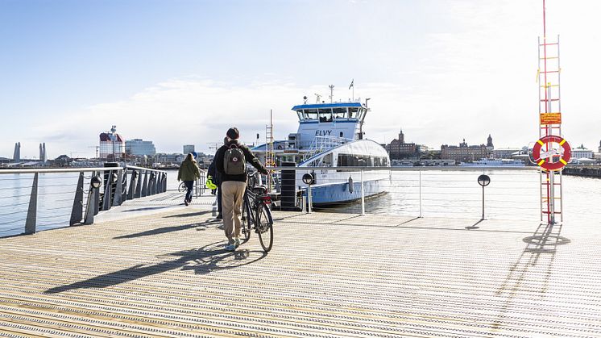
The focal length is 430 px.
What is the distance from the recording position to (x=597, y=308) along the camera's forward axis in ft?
10.3

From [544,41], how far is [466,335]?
261 inches

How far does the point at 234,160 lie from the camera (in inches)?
206

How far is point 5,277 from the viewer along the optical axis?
4.01 metres

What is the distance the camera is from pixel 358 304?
3.29 m

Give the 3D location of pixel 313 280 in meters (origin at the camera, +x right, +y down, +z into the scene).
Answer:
(0.12, 1.03, 3.99)

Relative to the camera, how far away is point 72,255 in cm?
508

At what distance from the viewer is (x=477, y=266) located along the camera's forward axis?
14.8 ft

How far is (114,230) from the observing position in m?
6.99

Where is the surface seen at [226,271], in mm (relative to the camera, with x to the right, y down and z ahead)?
(-746, 1035, 4355)

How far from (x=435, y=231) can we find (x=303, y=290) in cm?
383

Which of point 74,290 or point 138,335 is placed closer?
point 138,335

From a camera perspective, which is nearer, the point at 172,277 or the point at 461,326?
the point at 461,326

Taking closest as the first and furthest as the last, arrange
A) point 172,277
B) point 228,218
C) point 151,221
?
point 172,277, point 228,218, point 151,221

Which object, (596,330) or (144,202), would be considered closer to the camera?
(596,330)

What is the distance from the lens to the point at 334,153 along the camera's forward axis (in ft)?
68.6

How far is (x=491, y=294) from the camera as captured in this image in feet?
11.5

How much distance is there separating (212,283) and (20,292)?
61.1 inches

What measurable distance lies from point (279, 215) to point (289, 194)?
1436 mm

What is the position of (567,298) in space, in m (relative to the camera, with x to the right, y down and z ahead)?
(2.11, 1.02, 3.39)

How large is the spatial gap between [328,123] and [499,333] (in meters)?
25.8

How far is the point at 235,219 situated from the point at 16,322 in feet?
9.38

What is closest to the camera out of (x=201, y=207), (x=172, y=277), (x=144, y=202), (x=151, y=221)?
(x=172, y=277)
